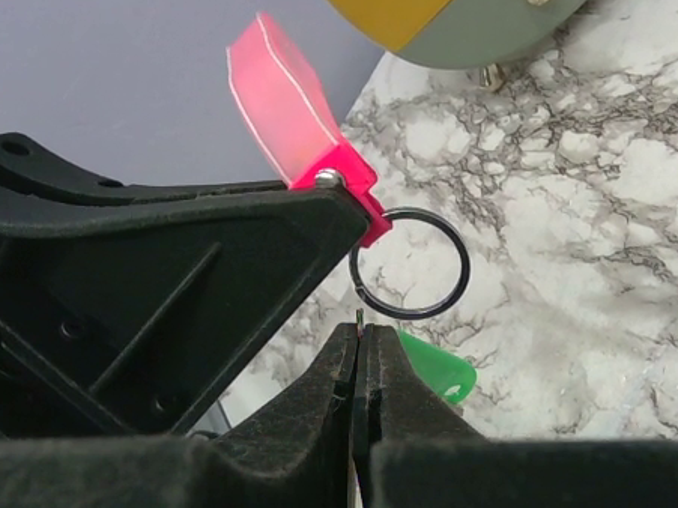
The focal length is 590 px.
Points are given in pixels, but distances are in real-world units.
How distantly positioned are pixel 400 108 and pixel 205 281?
51.7 centimetres

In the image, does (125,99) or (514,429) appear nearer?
(514,429)

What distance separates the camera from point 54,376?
149 mm

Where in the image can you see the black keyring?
(465, 265)

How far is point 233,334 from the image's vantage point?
5.92 inches

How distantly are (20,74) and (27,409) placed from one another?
0.58m

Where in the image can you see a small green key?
(441, 368)

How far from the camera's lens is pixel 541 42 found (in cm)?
48.3

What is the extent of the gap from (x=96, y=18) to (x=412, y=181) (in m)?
0.38

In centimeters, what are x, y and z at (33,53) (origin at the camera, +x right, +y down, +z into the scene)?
(-31.1, -20.5, 63.2)

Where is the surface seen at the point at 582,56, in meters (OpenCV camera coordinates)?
(0.184, -0.150, 0.434)

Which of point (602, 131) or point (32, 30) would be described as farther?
point (32, 30)

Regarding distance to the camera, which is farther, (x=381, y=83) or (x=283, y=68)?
(x=381, y=83)

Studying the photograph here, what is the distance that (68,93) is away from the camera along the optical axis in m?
0.65

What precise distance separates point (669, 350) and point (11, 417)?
279 mm

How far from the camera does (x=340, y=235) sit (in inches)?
5.38

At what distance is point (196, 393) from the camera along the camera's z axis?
0.514ft

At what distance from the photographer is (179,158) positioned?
2.347 feet

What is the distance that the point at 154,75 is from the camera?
68.0 cm
